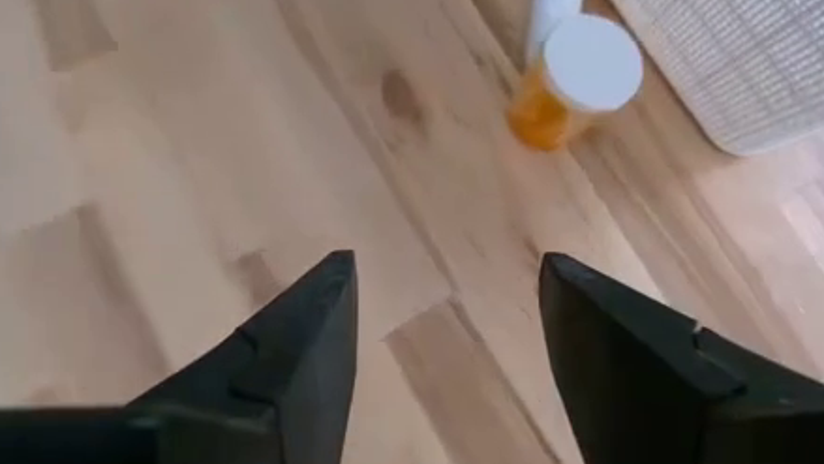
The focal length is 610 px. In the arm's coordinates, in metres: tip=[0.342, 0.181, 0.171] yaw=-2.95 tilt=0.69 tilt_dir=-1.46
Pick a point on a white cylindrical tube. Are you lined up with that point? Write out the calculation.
White cylindrical tube: at (558, 0)
Going straight down, the gripper lands at: (396, 341)
Error right in the image ~ 0.085 m
Error up in the image ~ 0.175 m
Image right, in the arm's axes = (cos(yaw), sin(yaw)) = (cos(-2.95), sin(-2.95)) = (-0.982, -0.190)
Image up, in the arm's axes = (-sin(yaw), cos(yaw)) = (0.190, -0.982)
Move = error right * image right + error up * image up = 0.085 * (-0.982, -0.190) + 0.175 * (0.190, -0.982) = (-0.050, -0.188) m
Target = tip + move = (0.342, 0.181) + (-0.050, -0.188) = (0.292, -0.007) m
Distance to move = sqrt((-0.050)**2 + (-0.188)**2) = 0.195 m
Lined up (within 0.02 m)? 0.195 >= 0.02, so no
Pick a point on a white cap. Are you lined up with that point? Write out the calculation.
White cap: at (590, 49)
Going straight down, the gripper lands at: (396, 341)
Error right in the image ~ 0.081 m
Error up in the image ~ 0.120 m
Image right, in the arm's axes = (cos(yaw), sin(yaw)) = (cos(-2.95), sin(-2.95)) = (-0.982, -0.190)
Image up, in the arm's axes = (-sin(yaw), cos(yaw)) = (0.190, -0.982)
Move = error right * image right + error up * image up = 0.081 * (-0.982, -0.190) + 0.120 * (0.190, -0.982) = (-0.057, -0.133) m
Target = tip + move = (0.342, 0.181) + (-0.057, -0.133) = (0.285, 0.048) m
Distance to move = sqrt((-0.057)**2 + (-0.133)**2) = 0.145 m
Lined up (within 0.02 m)? 0.145 >= 0.02, so no
